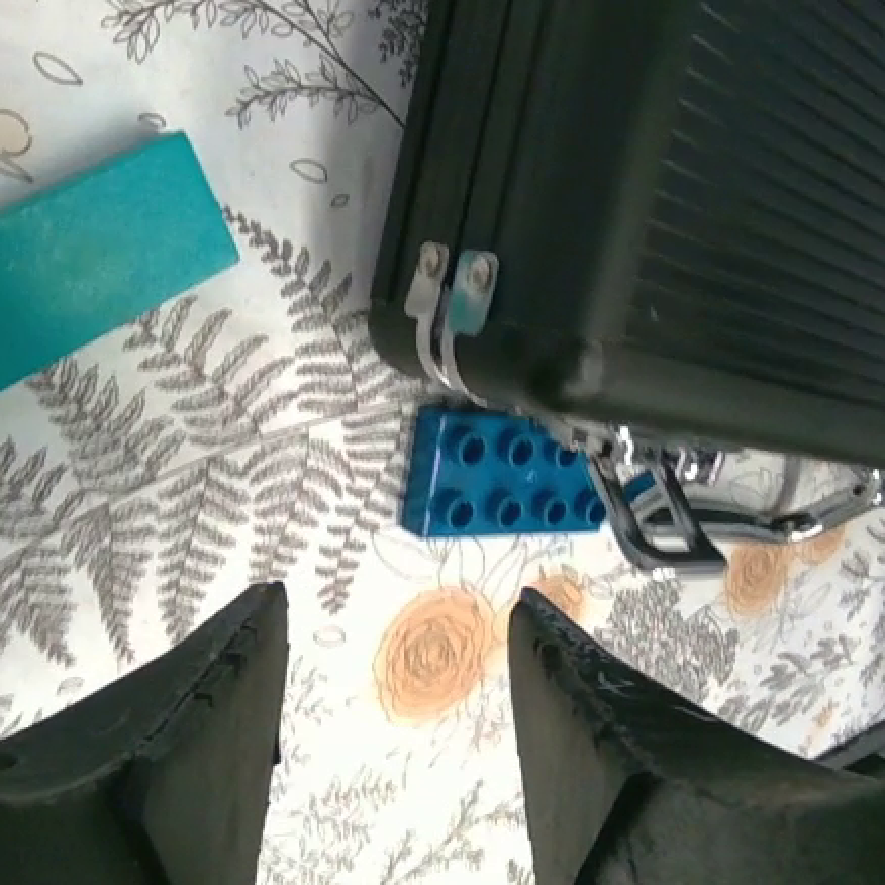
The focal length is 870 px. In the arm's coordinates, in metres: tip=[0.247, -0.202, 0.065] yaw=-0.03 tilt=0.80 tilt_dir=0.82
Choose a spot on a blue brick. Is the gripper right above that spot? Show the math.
Blue brick: at (498, 483)
Where the gripper would land: (248, 513)
Offset right in the image ~ 0.064 m
Offset up in the image ~ -0.002 m
Image right, in the arm's axes = (cos(yaw), sin(yaw)) = (cos(-0.03), sin(-0.03)) = (1.000, -0.030)
Image up, in the arm's axes = (-sin(yaw), cos(yaw)) = (0.030, 1.000)
Move = offset right * image right + offset up * image up = 0.064 * (1.000, -0.030) + (-0.002) * (0.030, 1.000) = (0.064, -0.004) m
Target = tip + move = (0.247, -0.202) + (0.064, -0.004) = (0.311, -0.206) m
Length of the move = sqrt(0.064**2 + (-0.004)**2) = 0.064 m
Lined up (within 0.02 m)? 0.064 >= 0.02, so no
